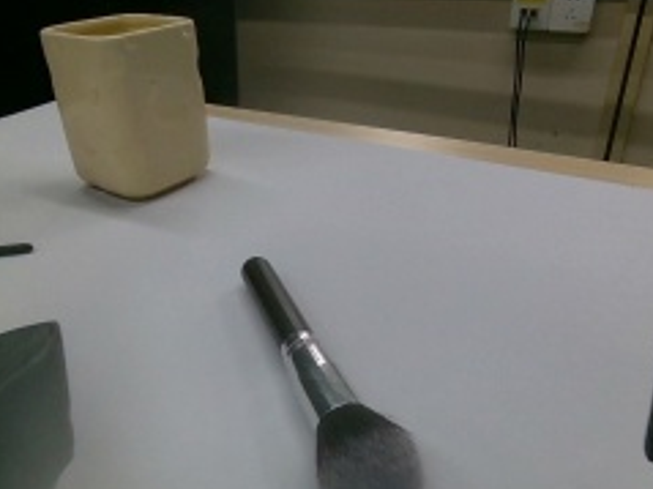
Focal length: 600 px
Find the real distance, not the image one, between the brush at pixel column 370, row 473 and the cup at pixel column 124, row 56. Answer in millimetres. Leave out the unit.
304
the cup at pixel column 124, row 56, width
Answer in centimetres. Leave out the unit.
9.9
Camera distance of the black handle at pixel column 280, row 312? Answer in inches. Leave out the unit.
10.6
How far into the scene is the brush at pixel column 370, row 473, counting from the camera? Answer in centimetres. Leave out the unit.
17.9
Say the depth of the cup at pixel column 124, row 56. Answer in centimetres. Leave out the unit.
36.4
